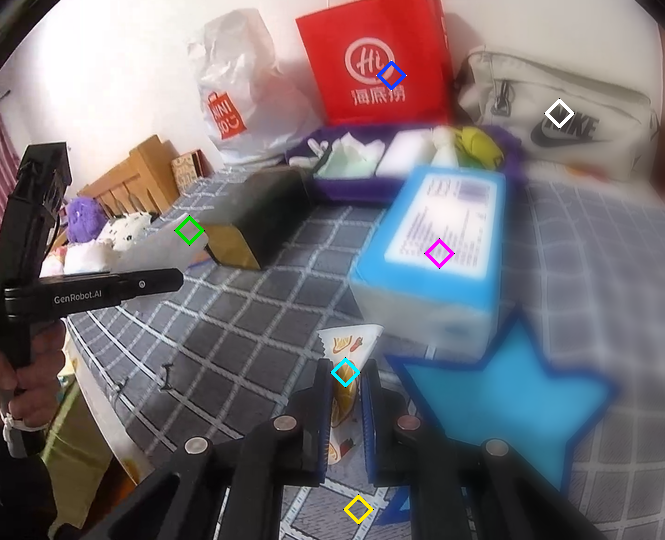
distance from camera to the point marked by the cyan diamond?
11.1 cm
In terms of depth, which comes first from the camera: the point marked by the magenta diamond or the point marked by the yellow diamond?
the point marked by the yellow diamond
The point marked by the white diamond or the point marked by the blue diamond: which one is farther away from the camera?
the point marked by the blue diamond
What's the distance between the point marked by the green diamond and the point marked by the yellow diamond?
24.1 cm
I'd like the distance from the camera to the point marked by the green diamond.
22.4 cm
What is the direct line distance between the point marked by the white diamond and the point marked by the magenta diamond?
36.0 cm
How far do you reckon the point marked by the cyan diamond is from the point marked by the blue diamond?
46.2 cm
